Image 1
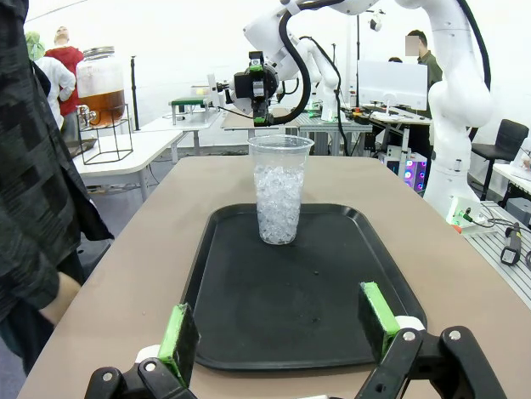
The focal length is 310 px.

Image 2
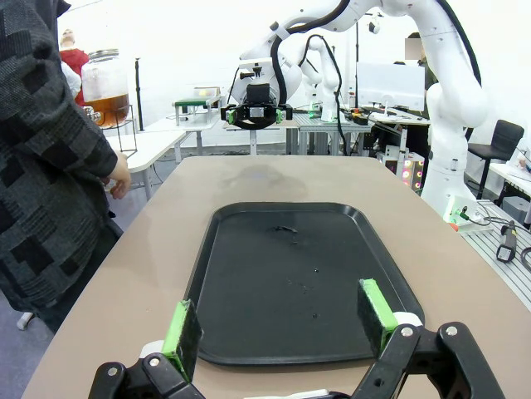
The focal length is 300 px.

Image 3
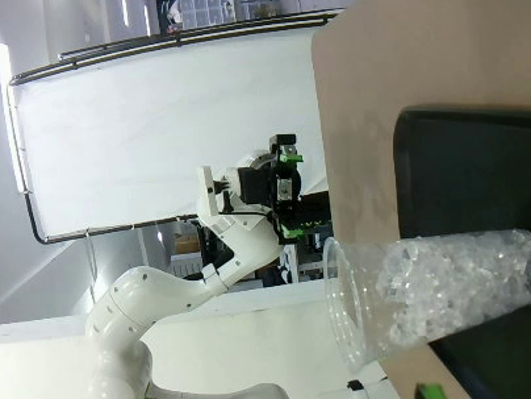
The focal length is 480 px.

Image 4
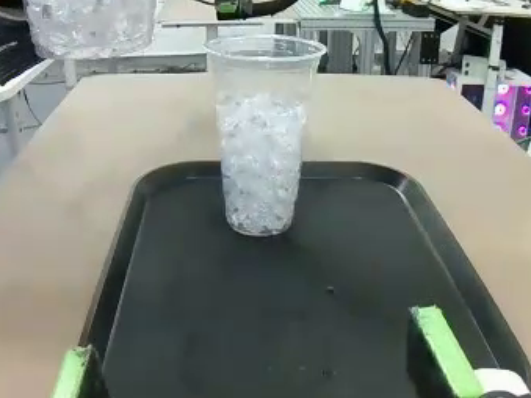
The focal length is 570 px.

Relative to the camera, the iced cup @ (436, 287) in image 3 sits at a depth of 0.28 m.
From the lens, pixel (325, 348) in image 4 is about 0.35 m away.
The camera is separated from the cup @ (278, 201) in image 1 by 0.42 m.
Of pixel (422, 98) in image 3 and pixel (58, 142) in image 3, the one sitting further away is pixel (58, 142) in image 3.
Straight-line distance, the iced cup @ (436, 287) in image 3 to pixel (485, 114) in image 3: 0.15 m.
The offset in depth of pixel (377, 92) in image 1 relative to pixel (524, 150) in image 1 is 1.55 m.
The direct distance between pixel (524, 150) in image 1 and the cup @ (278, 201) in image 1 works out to 1.08 m.
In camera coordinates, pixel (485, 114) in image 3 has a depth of 0.33 m.
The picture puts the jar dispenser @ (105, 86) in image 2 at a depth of 0.80 m.
